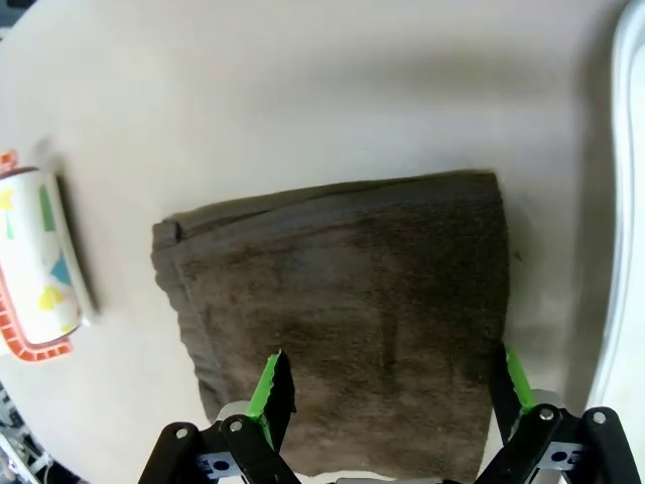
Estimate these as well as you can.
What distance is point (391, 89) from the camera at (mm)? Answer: 122 mm.
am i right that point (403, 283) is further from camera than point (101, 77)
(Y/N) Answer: N.
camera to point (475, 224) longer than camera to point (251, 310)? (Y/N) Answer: N.
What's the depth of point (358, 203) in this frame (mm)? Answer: 133 mm.
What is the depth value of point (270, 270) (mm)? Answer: 153 mm.
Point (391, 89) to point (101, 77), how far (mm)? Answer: 155 mm.
